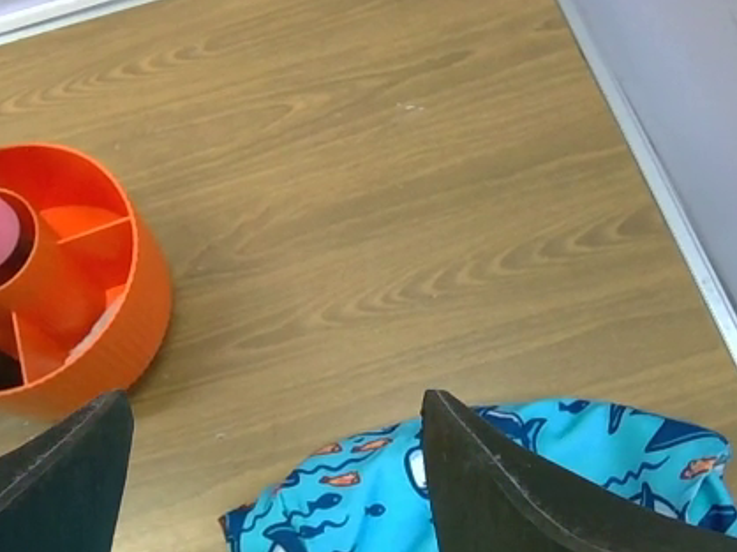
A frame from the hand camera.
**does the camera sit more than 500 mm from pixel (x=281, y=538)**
no

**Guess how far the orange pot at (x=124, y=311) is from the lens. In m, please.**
0.350 m

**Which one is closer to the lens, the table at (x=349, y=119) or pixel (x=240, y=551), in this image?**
pixel (x=240, y=551)

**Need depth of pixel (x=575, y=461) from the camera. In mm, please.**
353 mm

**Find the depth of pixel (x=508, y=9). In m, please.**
0.533 m

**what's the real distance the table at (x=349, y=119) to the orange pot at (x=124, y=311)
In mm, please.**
228 mm

